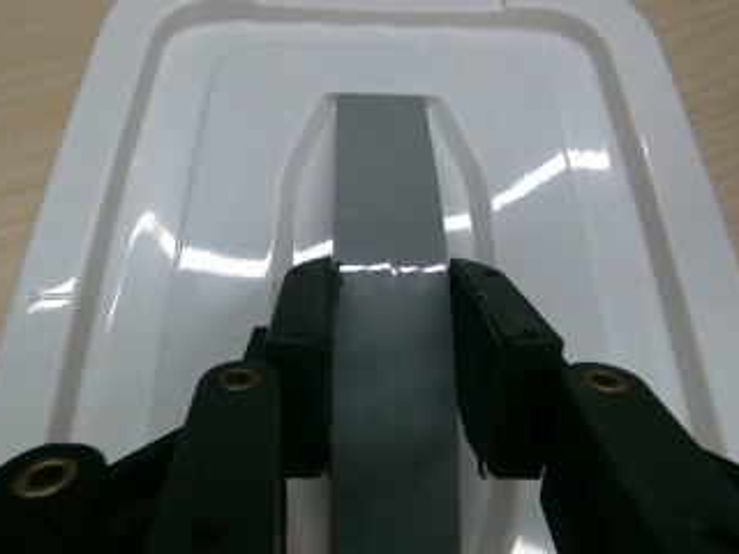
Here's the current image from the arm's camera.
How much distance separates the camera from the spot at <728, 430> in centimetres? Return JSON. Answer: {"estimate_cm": 9.6}
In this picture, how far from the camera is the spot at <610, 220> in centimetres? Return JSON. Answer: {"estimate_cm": 11.9}
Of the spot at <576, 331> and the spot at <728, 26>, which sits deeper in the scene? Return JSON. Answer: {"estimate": "spot at <728, 26>"}
